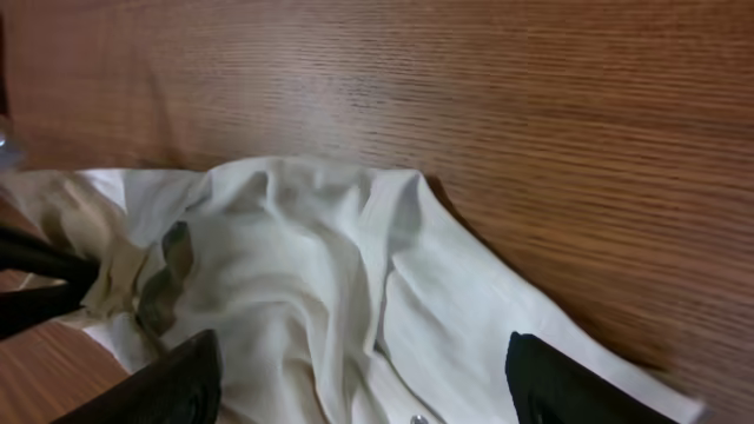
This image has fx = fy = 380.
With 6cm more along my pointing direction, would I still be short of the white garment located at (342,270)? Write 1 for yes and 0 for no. 1
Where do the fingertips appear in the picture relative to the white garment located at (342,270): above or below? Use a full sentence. The fingertips appear below the white garment located at (342,270) in the picture.
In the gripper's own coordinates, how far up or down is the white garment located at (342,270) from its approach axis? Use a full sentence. The up/down offset of the white garment located at (342,270) from the tool axis, in the gripper's frame, is 3.2cm down.
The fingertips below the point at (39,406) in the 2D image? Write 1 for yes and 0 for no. 0.
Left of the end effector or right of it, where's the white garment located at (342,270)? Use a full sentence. To line up with the white garment located at (342,270), the gripper must shift left.
